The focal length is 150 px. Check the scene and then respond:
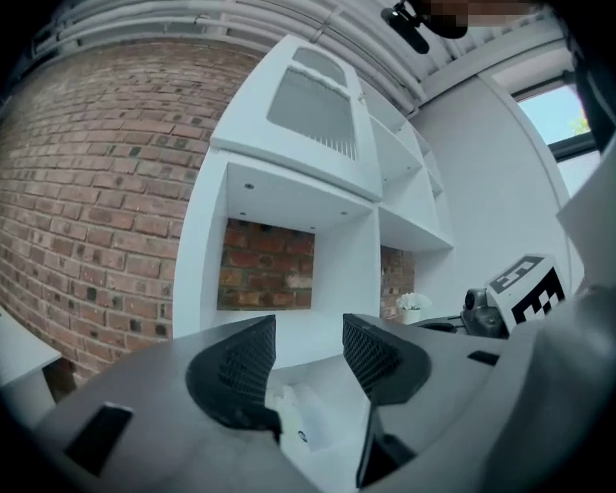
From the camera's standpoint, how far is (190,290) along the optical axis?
12.9 centimetres

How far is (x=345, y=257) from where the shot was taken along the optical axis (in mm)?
331

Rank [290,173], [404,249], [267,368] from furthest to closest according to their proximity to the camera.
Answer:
1. [404,249]
2. [290,173]
3. [267,368]

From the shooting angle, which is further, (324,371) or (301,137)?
(324,371)

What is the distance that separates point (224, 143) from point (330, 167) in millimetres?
153

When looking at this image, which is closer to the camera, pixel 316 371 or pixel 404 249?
pixel 316 371

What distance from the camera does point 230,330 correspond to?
70 millimetres

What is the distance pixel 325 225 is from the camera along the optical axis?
38.5cm

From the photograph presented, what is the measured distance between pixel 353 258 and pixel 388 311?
0.68 metres

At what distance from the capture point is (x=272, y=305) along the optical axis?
47.2 centimetres

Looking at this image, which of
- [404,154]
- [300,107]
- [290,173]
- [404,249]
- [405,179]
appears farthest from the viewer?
[404,249]

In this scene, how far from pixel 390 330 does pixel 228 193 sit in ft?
0.92

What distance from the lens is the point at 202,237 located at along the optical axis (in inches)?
5.57

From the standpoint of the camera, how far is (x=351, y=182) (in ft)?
0.77

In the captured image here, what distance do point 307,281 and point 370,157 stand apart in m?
0.43

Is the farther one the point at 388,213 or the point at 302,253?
the point at 302,253

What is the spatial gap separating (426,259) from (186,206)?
3.667ft

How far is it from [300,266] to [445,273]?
76.1cm

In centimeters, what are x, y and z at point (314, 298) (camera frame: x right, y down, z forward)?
(1.8, 15.2, 42.6)

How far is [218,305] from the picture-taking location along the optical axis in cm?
39.4

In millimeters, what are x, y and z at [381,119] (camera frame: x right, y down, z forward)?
(379, -662, 594)

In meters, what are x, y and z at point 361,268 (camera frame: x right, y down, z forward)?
(0.105, 0.044, 0.285)

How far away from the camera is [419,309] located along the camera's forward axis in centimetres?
47.1
